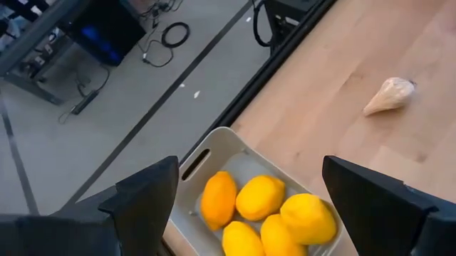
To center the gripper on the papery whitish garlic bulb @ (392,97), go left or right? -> Right, as far as I can tell.
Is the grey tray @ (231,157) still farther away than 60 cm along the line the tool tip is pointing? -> no
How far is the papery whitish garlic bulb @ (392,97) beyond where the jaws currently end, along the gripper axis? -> 0.204 m or so.
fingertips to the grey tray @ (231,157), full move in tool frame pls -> It's 0.008 m to the left, 0.113 m down and 0.238 m forward.
